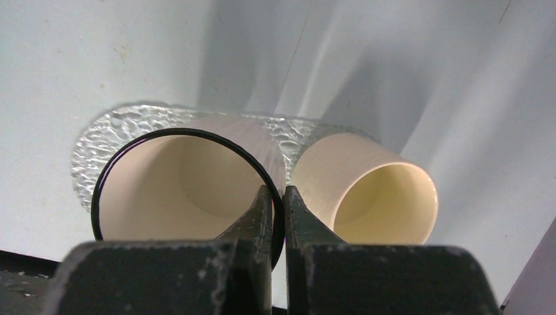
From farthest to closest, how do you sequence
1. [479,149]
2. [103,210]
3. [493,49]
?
[479,149] > [493,49] > [103,210]

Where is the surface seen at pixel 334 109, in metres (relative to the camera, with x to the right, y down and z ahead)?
(0.051, -0.047, 0.268)

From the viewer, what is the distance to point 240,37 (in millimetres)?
233

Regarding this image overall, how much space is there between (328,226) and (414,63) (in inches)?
7.45

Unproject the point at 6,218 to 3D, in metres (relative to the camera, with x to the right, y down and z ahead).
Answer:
(-0.220, 0.048, 0.225)

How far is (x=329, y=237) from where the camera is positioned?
0.080 metres

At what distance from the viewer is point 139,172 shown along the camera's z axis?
5.74 inches

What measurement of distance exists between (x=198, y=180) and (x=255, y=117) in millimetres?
90

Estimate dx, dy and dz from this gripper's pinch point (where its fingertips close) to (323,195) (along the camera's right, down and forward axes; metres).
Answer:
(0.032, 0.010, 0.057)

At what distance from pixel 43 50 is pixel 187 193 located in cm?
15.2

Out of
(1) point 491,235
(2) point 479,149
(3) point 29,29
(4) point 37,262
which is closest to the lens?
(3) point 29,29

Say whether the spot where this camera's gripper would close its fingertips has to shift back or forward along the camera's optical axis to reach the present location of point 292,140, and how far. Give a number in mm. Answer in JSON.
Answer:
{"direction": "forward", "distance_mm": 116}

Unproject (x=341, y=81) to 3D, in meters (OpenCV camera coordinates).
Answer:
(0.058, -0.072, 0.263)

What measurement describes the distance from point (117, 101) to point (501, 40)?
0.376 meters

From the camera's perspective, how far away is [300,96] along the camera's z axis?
0.257 metres

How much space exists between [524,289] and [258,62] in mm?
508

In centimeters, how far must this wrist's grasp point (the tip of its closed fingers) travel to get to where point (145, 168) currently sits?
7.2

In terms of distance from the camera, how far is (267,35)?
0.778ft

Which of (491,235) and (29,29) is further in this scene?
(491,235)

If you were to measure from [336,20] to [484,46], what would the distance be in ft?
0.552

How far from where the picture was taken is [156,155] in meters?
0.155

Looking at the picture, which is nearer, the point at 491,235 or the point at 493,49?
the point at 493,49

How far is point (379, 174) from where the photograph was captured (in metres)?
0.278

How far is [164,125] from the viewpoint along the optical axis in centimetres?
23.6

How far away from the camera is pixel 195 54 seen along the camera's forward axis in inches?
8.98

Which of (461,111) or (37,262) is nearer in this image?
(37,262)

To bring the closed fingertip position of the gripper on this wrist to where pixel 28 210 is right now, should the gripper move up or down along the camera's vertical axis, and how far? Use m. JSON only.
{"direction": "down", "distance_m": 0.025}
